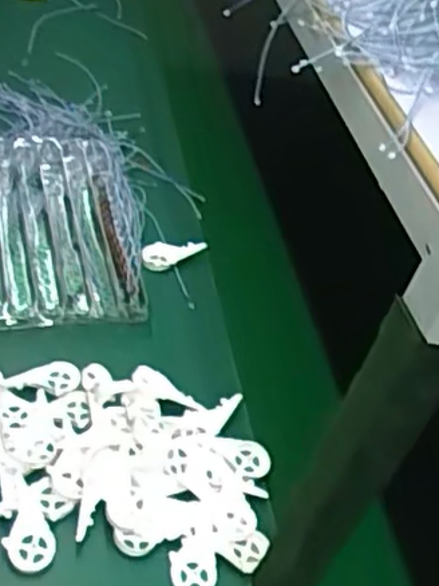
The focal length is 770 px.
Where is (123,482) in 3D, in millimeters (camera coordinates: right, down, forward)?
(-98, 193, 793)

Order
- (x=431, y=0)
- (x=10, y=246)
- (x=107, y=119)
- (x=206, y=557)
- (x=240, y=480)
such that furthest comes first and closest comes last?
1. (x=107, y=119)
2. (x=10, y=246)
3. (x=240, y=480)
4. (x=206, y=557)
5. (x=431, y=0)

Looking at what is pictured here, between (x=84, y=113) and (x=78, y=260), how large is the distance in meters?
0.373

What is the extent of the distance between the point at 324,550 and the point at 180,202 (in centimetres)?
65.6

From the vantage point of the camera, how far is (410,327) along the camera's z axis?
0.505m

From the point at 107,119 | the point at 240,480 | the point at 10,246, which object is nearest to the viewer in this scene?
the point at 240,480

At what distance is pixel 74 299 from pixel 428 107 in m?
0.527

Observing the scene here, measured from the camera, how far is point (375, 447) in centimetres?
57.5

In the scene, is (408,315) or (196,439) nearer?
(408,315)

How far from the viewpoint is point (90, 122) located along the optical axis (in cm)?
128.3

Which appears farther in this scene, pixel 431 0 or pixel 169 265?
pixel 169 265

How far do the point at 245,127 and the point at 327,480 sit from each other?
1272 mm

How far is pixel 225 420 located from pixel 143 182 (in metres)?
0.452

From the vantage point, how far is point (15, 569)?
743 millimetres

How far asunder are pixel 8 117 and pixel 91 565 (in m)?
0.761

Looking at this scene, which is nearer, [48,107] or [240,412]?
[240,412]

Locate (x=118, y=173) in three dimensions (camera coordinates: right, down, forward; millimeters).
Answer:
(-157, -186, 1179)

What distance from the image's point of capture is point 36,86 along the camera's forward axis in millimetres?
1339

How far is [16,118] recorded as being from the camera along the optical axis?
1238 millimetres

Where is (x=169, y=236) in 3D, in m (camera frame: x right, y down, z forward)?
(-0.074, -0.084, 1.130)

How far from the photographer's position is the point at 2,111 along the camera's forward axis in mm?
1241

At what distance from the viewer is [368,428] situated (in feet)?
1.845

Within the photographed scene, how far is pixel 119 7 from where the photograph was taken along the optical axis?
60.58 inches
